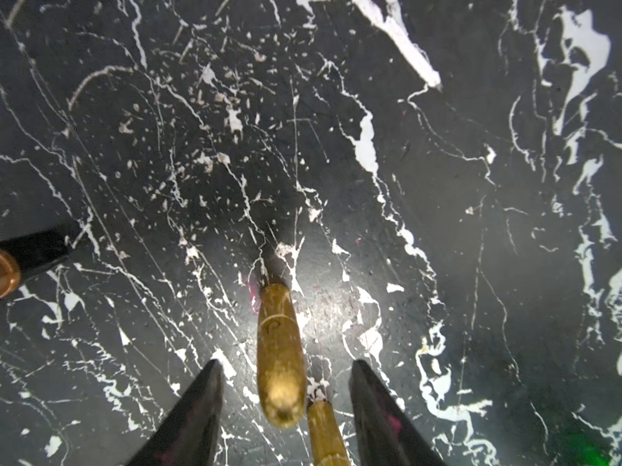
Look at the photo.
- Tell me the depth offset from the upright gold lipstick at 276,330 to the spot at pixel 200,294. Reply in plain English.
- Subtracting the depth of the upright gold lipstick at 276,330 from that of the spot at pixel 200,294 gives 3.4 cm.
- Tell me the depth offset from the spot at pixel 327,113 to the spot at pixel 541,348. Reply in plain English.
- Subtracting the depth of the spot at pixel 327,113 from that of the spot at pixel 541,348 gives 6.1 cm.
- What depth does the camera see the spot at pixel 451,106 at? Reply in plain English.
- The depth of the spot at pixel 451,106 is 14.1 cm.
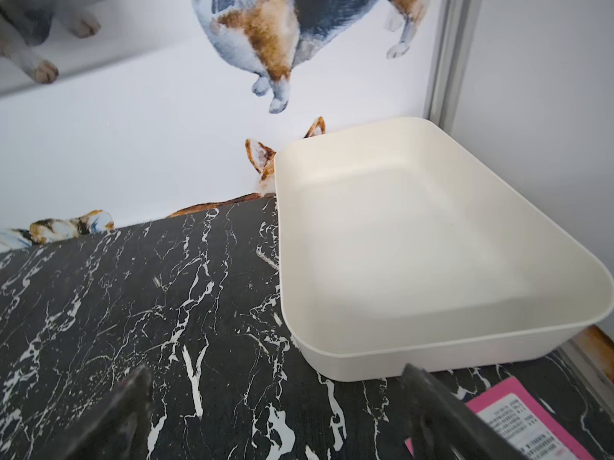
- Tell me the depth offset from the pink leaflet at 515,414 to the cream tray at 367,245. Reply in plain English.
- Subtracting the depth of the pink leaflet at 515,414 from that of the cream tray at 367,245 gives 14.1 cm.
- Tell me the depth offset from the spot at pixel 219,309 to the spot at pixel 264,121. Reply in plain English.
- Subtracting the depth of the spot at pixel 219,309 from that of the spot at pixel 264,121 gives 10.6 cm.
- What depth does the camera see the spot at pixel 392,399 at? Reply in plain English.
- The depth of the spot at pixel 392,399 is 23.3 cm.
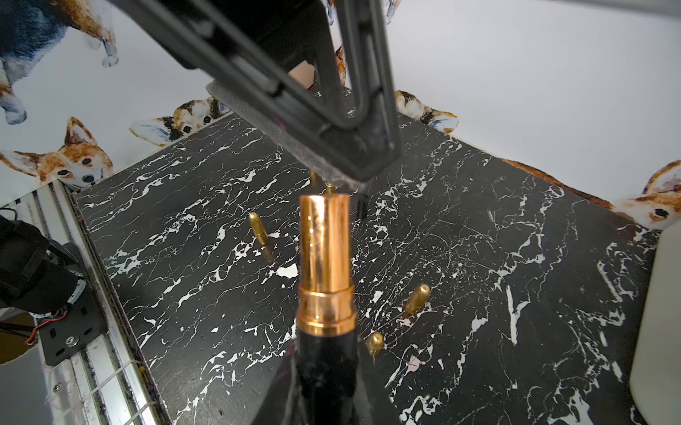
- Tell me the depth offset from the spot at pixel 365,374 to the spot at pixel 64,110. Reply in plain English.
- Subtracting the depth of the spot at pixel 365,374 from that of the spot at pixel 64,110 gives 41.7 cm.
- What depth does the camera see the spot at pixel 193,362 at? Reply in plain English.
- The depth of the spot at pixel 193,362 is 31.8 cm.
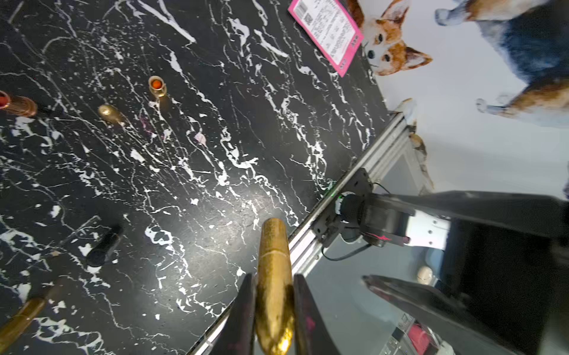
- Tell me the depth offset from the spot at pixel 260,62 to the spot at pixel 404,336. Reply in plain English.
- Subtracting the depth of the spot at pixel 260,62 from that of the spot at pixel 404,336 gives 26.0 cm.
- What depth does the camera see the gold glitter lipstick at 274,260 at? Reply in plain English.
- The depth of the gold glitter lipstick at 274,260 is 11.2 cm.
